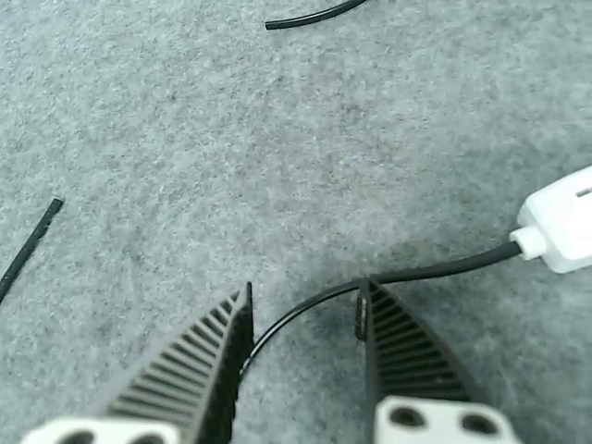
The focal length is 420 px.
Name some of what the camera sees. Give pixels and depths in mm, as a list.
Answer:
- white outlet socket (560, 232): 142 mm

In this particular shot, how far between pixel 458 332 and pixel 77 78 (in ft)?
0.90

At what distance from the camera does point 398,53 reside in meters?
0.22

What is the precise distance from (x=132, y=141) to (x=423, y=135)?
15.9cm

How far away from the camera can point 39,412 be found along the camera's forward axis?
0.18 meters

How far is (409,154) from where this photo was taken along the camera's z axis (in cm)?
19.1

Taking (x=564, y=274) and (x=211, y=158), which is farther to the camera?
(x=211, y=158)

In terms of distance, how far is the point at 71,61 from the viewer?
11.24 inches

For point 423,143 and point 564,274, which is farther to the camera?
point 423,143

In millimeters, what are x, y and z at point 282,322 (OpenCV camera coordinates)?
(-5, 41, 171)

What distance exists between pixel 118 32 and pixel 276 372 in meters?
0.25

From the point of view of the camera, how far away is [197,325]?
10.6 centimetres

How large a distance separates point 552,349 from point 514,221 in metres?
0.05

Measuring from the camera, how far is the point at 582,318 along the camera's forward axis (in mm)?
146

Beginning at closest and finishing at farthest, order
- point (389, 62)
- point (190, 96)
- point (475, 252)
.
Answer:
point (475, 252), point (389, 62), point (190, 96)

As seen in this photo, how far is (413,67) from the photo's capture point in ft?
0.69

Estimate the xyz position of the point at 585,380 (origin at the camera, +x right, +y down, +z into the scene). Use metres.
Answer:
(0.098, 0.052, 0.139)

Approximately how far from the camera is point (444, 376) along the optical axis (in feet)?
0.27
